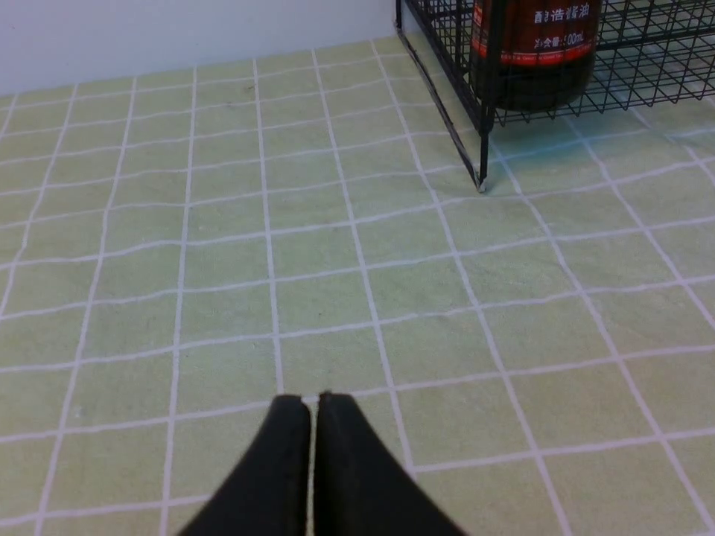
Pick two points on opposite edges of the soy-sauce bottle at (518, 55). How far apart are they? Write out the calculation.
Actual size ≈ 6.2 cm
Endpoints: (470, 55), (594, 55)
Size in pixels = 594 - 470 = 124 px
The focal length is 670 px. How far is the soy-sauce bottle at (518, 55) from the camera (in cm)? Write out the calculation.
Depth = focal length · actual size / size in pixels = 670 · 6.2 / 124 = 33.5 cm
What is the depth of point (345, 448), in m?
0.094
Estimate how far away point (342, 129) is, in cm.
46.0
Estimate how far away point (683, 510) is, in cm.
24.0
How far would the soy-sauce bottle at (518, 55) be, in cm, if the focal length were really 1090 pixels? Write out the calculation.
Depth = focal length · actual size / size in pixels = 1090 · 6.2 / 124 = 54.5 cm
